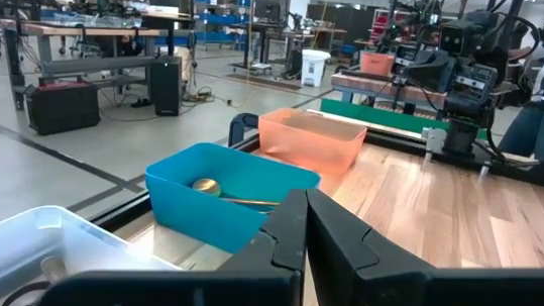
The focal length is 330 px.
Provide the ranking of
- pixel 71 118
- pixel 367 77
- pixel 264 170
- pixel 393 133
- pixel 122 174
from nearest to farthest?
1. pixel 264 170
2. pixel 393 133
3. pixel 367 77
4. pixel 122 174
5. pixel 71 118

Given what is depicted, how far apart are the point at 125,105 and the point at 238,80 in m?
2.131

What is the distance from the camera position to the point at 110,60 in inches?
130.97

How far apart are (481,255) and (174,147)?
2.606 metres

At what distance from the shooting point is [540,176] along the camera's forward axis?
621 millimetres

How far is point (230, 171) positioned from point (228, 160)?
0.017m

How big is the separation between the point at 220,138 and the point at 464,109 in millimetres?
2593

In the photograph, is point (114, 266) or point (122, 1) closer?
point (114, 266)

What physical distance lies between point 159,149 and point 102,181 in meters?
0.618

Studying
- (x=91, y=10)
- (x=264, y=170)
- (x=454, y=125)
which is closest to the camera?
(x=264, y=170)

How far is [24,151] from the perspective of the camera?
2.404 m

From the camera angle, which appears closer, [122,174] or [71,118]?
[122,174]

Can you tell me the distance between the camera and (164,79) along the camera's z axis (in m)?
3.554

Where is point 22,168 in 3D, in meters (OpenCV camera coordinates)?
(-1.661, 0.101, 2.182)

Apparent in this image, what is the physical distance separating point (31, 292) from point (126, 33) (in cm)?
358.0

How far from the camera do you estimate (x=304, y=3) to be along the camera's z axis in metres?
4.905

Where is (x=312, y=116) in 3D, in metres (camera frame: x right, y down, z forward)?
(0.086, -0.078, 0.697)

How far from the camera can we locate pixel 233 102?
4111mm

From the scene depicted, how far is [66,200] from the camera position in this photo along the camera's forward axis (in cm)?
189.4

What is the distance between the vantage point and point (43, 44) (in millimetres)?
2860

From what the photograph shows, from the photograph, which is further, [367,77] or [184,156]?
[367,77]

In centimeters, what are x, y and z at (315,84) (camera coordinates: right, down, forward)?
(70.2, -111.2, 527.4)

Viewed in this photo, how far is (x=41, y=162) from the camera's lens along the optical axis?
228.6 cm
